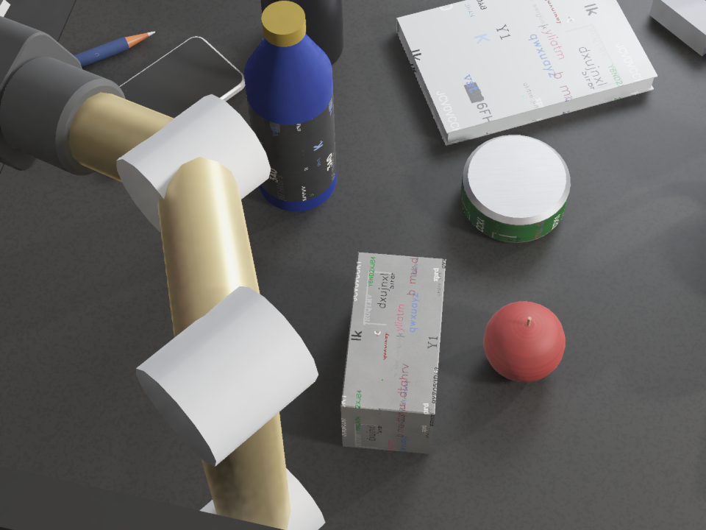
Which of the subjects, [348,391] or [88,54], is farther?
[88,54]

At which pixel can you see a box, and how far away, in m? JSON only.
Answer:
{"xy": [393, 353], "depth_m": 0.901}

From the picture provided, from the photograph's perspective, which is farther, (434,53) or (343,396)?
(434,53)

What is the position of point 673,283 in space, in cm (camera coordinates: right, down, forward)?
(25.0, 1.5, 101.0)

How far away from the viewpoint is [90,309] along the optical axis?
1.004 meters

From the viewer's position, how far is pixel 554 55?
109.9 cm

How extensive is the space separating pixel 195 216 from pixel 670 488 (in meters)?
0.467

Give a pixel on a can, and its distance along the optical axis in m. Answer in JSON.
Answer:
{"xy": [515, 188], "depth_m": 1.013}

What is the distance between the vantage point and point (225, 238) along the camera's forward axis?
613 mm

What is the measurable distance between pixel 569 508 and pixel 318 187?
0.314 m

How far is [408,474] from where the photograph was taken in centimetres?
93.5

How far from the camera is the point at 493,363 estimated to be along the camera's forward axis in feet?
3.107

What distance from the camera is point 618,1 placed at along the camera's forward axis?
115.2 cm

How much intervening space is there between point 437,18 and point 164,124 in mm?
495

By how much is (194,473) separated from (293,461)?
0.072 metres

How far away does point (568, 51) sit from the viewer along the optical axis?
3.610 feet

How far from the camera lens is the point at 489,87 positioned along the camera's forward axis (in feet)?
3.553

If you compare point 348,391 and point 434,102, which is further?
point 434,102

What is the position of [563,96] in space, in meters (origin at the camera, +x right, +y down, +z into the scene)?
(0.175, -0.140, 1.077)
